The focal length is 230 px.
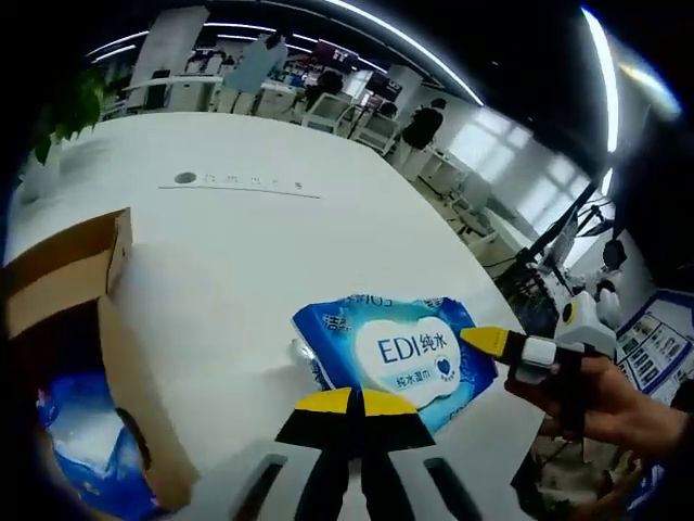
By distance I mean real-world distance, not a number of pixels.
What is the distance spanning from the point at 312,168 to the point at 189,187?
29.6 cm

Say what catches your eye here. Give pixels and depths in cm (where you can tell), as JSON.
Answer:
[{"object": "white table", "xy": [249, 244], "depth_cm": 25.5}, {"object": "box", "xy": [81, 315]}]

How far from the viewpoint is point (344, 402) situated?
0.308 ft

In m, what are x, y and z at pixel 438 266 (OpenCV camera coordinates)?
(0.166, -0.033, 0.447)

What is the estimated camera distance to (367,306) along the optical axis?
155 mm

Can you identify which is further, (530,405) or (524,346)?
(530,405)

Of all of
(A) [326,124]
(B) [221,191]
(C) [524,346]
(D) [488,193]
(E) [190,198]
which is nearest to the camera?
(C) [524,346]

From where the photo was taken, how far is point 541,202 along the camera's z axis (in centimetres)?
285.3

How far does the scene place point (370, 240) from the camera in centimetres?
38.4

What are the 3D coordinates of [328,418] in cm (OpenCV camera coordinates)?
(-1.2, 5.5, 8.0)

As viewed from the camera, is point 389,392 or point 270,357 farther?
point 270,357

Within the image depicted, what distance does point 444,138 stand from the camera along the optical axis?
12.589ft

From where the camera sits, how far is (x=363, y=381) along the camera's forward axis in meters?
0.120

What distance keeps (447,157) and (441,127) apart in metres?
0.842

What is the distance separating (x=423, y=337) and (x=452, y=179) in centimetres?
419.0

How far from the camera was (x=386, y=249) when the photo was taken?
39.1 cm

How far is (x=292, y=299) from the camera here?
9.30 inches

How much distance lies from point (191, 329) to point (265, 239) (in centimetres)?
15.1
